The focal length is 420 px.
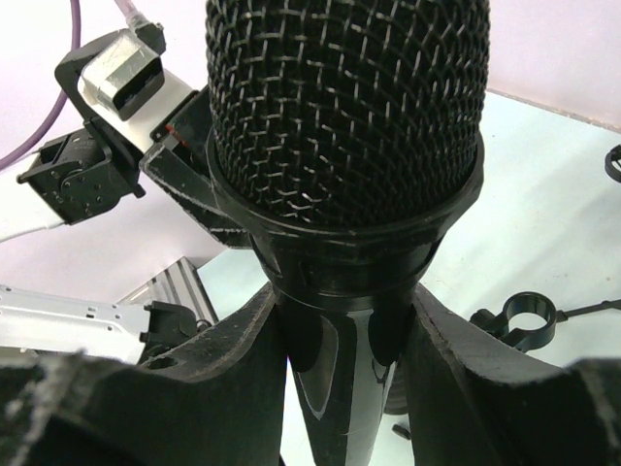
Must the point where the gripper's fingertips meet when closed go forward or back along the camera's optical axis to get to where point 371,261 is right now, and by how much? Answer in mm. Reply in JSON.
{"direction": "back", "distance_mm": 72}

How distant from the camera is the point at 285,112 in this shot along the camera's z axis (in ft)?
0.213

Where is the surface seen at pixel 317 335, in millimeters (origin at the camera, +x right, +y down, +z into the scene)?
(2, 25, 103)

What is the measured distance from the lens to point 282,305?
0.106 metres

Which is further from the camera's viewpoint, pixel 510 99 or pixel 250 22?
pixel 510 99

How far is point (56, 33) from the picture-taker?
0.620m

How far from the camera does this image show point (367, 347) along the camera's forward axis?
10.4cm

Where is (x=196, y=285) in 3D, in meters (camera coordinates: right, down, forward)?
(-0.212, 0.100, 0.806)

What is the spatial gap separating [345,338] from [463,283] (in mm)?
519

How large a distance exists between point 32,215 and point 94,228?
1.377 feet

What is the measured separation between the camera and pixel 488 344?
82 mm

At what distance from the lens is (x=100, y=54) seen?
0.856 ft

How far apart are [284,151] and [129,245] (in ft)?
2.735

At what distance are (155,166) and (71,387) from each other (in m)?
0.270

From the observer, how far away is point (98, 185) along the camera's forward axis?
380mm

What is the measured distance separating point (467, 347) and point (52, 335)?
0.528 meters

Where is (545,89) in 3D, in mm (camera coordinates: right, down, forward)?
(443, -270, 746)

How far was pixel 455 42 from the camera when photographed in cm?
6.1

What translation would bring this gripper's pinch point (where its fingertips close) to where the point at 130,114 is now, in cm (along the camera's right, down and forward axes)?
(-13.5, -9.9, 14.8)

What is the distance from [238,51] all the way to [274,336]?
0.192 feet

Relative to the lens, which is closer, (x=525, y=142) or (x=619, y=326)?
(x=619, y=326)

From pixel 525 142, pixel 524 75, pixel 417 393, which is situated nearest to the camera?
pixel 417 393

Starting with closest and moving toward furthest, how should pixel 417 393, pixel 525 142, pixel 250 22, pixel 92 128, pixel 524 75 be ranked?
1. pixel 250 22
2. pixel 417 393
3. pixel 92 128
4. pixel 525 142
5. pixel 524 75

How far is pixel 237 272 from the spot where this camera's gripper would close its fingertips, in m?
0.658

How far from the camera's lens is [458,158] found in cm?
7.3

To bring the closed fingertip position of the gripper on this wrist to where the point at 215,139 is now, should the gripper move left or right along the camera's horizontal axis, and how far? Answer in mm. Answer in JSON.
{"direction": "left", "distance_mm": 31}

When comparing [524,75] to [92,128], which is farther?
[524,75]
